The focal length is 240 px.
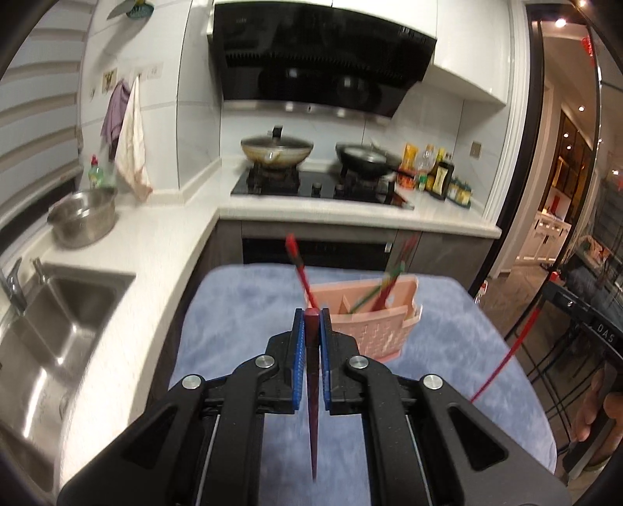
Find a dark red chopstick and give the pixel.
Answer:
(312,396)

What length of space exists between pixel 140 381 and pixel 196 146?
0.862 m

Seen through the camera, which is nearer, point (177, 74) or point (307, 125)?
point (177, 74)

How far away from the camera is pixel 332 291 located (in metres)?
0.344

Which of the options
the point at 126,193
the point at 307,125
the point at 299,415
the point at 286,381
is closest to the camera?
the point at 286,381

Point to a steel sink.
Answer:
(51,331)

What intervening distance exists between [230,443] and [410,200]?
1180mm

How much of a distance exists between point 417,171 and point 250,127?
969 mm

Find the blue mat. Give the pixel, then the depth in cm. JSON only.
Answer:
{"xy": [241, 311], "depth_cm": 46.3}

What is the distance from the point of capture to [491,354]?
1.251 feet

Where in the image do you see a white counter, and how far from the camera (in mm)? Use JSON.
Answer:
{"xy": [155, 249], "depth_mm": 510}

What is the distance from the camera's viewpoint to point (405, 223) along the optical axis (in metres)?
0.871

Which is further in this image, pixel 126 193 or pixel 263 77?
pixel 263 77

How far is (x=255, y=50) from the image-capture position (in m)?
0.678

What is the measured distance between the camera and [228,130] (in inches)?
44.09

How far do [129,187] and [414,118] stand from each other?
148.0 cm

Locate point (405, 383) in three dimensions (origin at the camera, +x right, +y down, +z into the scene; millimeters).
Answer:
(33, 47, 72)

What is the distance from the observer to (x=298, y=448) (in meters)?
0.246

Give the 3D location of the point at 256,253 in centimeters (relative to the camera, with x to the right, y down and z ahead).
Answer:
(-21.1, 0.5, 89.1)

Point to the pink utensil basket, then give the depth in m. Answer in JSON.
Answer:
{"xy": [385, 323], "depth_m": 0.320}

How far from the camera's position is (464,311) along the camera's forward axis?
0.508m

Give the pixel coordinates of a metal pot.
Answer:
[83, 217]

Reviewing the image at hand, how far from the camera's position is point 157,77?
0.479 m
